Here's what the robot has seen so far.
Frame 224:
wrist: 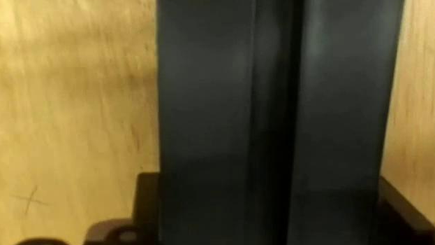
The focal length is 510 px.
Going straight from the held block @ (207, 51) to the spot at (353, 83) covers 4.0 cm.
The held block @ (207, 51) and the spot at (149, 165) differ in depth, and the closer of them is the held block @ (207, 51).
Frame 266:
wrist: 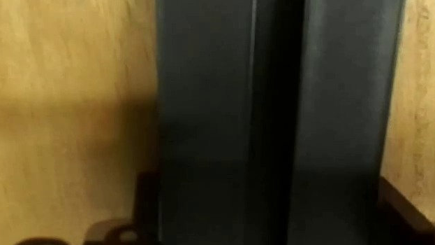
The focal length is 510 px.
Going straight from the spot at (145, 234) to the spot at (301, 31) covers 6.8 cm.
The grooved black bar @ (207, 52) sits 13.5 cm from the camera.
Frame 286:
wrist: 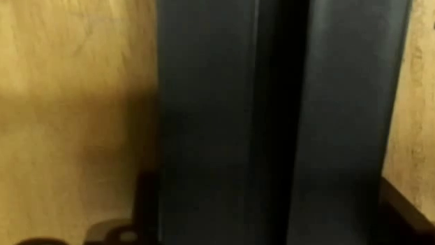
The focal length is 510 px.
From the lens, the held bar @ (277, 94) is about 14.7 cm away.
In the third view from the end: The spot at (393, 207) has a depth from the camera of 14.6 cm.
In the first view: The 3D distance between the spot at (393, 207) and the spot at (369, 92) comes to 3.3 cm.
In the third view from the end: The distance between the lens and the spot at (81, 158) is 24.5 cm.
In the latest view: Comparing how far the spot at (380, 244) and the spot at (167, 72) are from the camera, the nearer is the spot at (167, 72).
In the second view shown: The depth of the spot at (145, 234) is 12.1 cm.
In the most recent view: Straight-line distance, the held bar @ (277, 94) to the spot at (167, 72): 3.4 cm.
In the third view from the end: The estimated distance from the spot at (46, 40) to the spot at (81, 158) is 5.9 cm.
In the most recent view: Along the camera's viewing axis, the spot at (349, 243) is 15.4 cm out.
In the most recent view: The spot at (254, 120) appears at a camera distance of 14.8 cm.
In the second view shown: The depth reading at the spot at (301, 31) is 14.2 cm.
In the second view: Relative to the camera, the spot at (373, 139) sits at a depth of 14.7 cm.
